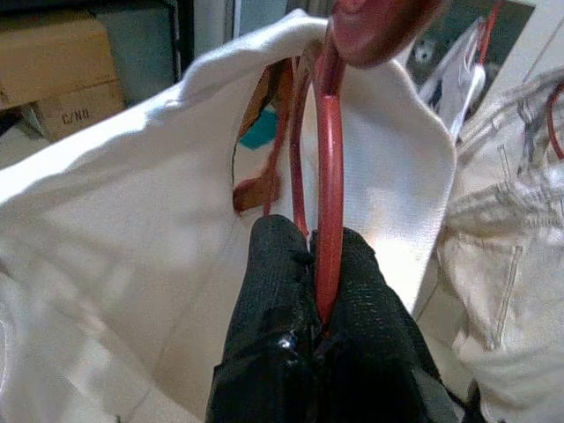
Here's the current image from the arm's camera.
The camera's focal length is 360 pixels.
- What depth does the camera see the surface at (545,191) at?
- ~39.0 cm.
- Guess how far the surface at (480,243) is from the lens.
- ~49.0 cm.
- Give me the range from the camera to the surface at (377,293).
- ~6.4 cm.
